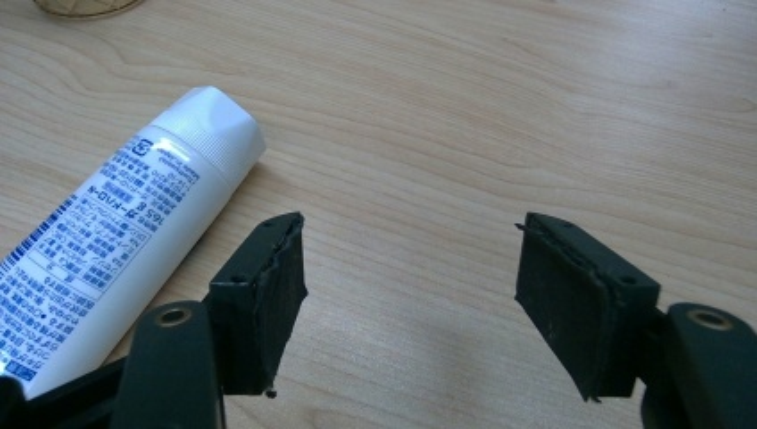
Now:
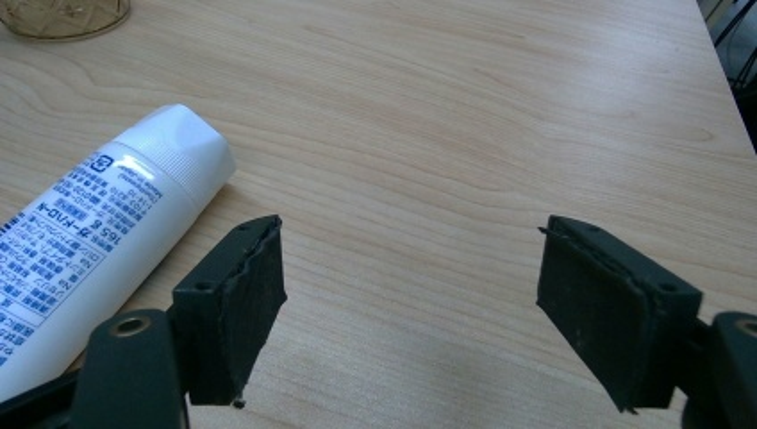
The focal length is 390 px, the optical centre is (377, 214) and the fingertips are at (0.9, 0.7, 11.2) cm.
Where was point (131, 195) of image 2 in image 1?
[171, 178]
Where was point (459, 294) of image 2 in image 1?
[484, 270]
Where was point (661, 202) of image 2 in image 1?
[694, 179]
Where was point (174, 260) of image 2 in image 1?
[211, 237]
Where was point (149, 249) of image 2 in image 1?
[189, 228]
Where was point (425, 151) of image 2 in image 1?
[451, 126]
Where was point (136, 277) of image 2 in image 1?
[179, 254]
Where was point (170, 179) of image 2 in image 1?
[206, 161]
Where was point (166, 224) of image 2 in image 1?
[204, 204]
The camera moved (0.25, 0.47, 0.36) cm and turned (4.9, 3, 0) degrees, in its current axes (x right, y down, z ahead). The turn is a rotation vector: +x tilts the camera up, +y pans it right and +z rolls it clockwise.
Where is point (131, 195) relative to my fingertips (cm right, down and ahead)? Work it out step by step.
Match in image 1: (171, 178)
Lens distortion: small
Corrected for the turn = (171, 178) rotated by (-4.9, -3, 0) degrees = (145, 211)
Disparity in y = 211 − 195 = 16 px
Pixels from centre = 211 − 214 = -3 px
Depth = (focal length × move down − pixels from centre × move ahead) ÷ disparity = (390 × 0.47 − (-3) × 0.36) ÷ 16 = (183.3 − (-1.08)) ÷ 16 = 184.38 ÷ 16 = 11.5 cm
Right of the camera ≈ -7.4 cm
Down from the camera ≈ -0.5 cm
From the fingertips = (right, down, depth) − fingertips = (-7.4, -0.5, 11.5) − (0.9, 0.7, 11.2) = (-8.3, -1.2, 0.3) cm
Would closing now pinch that exact spot? no
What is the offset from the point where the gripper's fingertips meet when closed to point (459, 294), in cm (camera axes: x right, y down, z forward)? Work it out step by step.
Match in image 1: (484, 270)
Lens distortion: small
Corrected for the turn = (484, 270) rotated by (-4.9, -3, 0) degrees = (464, 304)
Disparity in y = 304 − 294 = 10 px
Pixels from centre = 304 − 214 = 90 px
Depth = (focal length × move down − pixels from centre × move ahead) ÷ disparity = (390 × 0.47 − 90 × 0.36) ÷ 10 = (183.3 − 32.4) ÷ 10 = 150.9 ÷ 10 = 15.1 cm
Right of the camera = (x − centre x) × depth ÷ focal length = (459 − 377) × 15.1 ÷ 390 = 3.2 cm
Down from the camera = (y − centre y) × depth ÷ focal length = (294 − 214) × 15.1 ÷ 390 = 3.1 cm
From the fingertips = (right, down, depth) − fingertips = (3.2, 3.1, 15.1) − (0.9, 0.7, 11.2) = (2.3, 2.4, 3.9) cm
Would closing now pinch that exact spot? no
